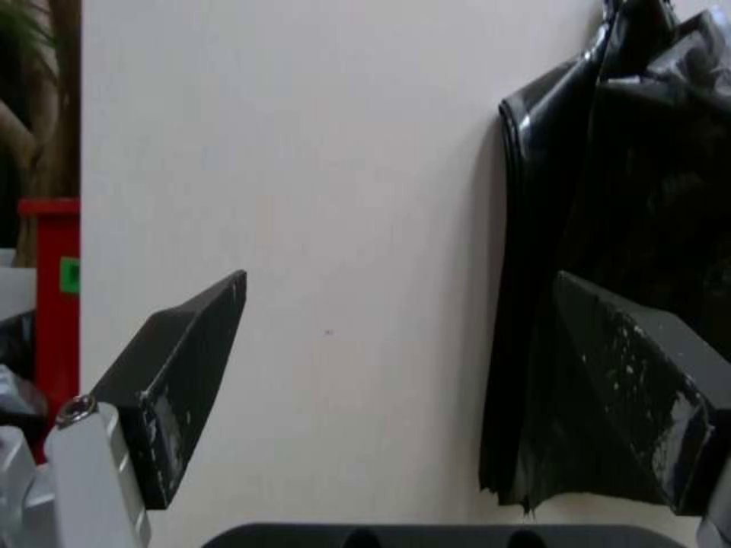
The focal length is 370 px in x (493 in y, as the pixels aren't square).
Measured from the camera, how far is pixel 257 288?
1.332 ft

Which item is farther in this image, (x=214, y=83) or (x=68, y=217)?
(x=68, y=217)

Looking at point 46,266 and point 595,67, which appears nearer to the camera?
point 595,67

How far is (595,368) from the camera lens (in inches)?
4.00

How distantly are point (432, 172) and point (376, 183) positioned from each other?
0.061 meters

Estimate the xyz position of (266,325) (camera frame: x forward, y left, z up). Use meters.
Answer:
(0.408, 0.110, -0.040)

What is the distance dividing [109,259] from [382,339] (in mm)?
306

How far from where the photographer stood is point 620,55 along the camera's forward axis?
14.19 inches

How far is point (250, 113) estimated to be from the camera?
1.302ft

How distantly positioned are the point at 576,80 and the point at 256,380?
1.310 ft

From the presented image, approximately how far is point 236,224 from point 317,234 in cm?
8.9

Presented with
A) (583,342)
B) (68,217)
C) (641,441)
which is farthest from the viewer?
(68,217)

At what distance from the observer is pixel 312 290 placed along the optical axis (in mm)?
407

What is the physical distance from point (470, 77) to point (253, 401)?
0.353 meters

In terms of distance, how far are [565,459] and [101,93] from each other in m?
0.567

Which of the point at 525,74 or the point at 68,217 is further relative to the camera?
the point at 68,217

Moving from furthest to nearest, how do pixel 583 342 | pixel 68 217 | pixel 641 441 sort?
pixel 68 217 > pixel 583 342 > pixel 641 441

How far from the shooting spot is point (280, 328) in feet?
1.341

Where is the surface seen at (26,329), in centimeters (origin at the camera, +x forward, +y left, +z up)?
(54.8, 50.5, -5.9)

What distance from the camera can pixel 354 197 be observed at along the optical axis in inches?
15.79

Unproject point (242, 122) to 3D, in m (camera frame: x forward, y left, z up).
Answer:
(0.397, 0.132, 0.123)

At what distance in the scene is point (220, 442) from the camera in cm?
41.6

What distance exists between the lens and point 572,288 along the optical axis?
0.112 metres
